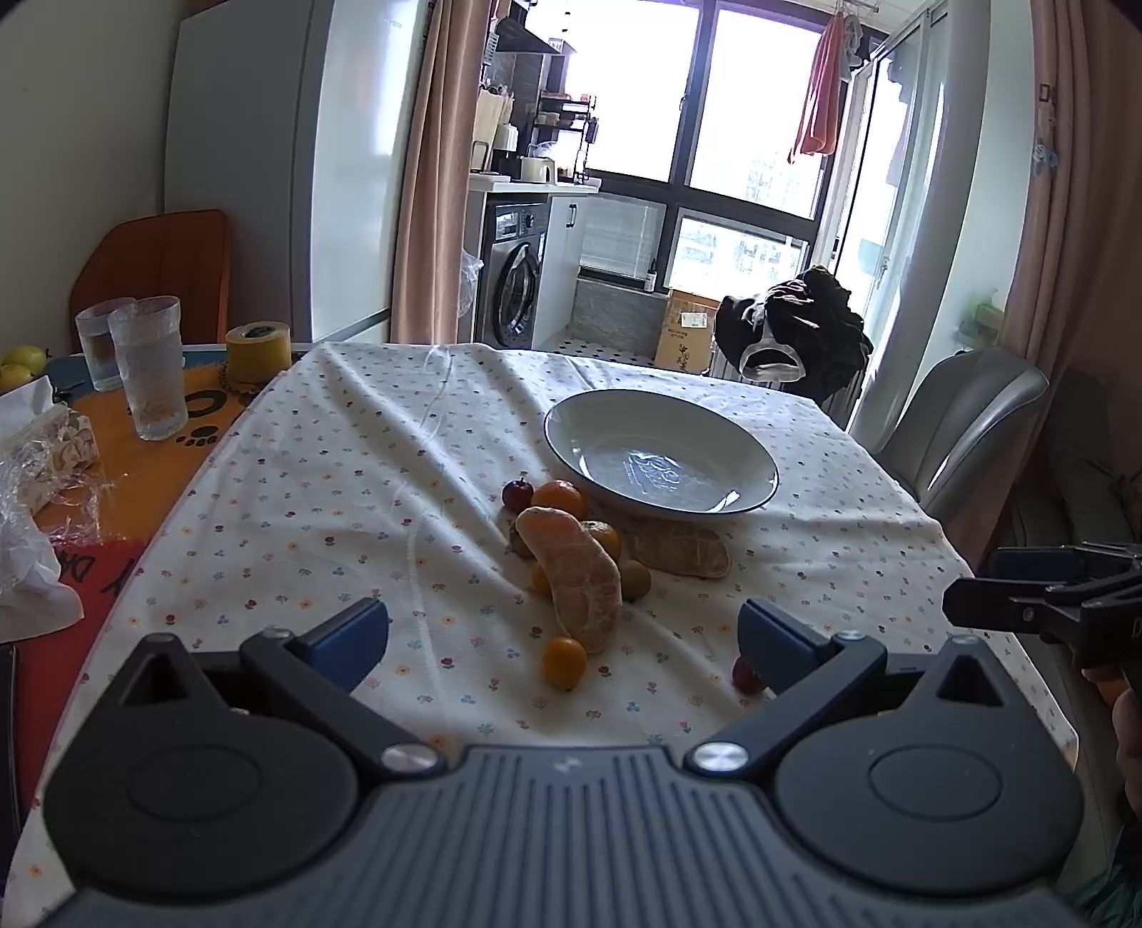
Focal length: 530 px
1. Is the peeled segment at column 580, row 572 thinner than 90 mm in width?
1) Yes 2) No
1) Yes
2. To bring the yellow tape roll at column 259, row 346 to the peeled segment at column 580, row 572, is the motion to the right or to the left in the image?
1) left 2) right
2) right
3. Which way does the yellow tape roll at column 259, row 346 have to go in the picture to reach the small brown round fruit at column 636, row 578? Up or down?
1) up 2) down
2) down
4. Moving the yellow tape roll at column 259, row 346 toward the small brown round fruit at column 636, row 578: is that a move to the left or to the right in this view?
1) left 2) right
2) right
5. The white plate at column 656, row 455 doesn't move, so does the small brown round fruit at column 636, row 578 have to travel farther from the camera or closer to the camera to get to it?
1) farther 2) closer
1) farther
